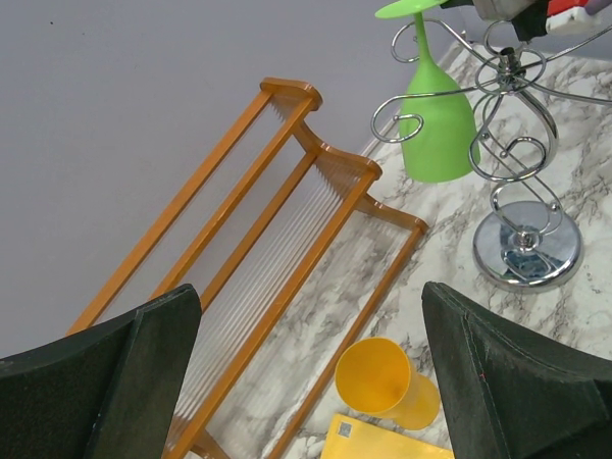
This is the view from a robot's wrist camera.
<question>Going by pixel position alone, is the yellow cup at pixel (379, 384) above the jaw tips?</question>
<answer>no</answer>
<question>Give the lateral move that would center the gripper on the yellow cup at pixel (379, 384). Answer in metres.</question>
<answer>0.070 to the right</answer>
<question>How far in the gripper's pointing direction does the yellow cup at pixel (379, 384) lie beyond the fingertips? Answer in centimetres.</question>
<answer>10.1</answer>
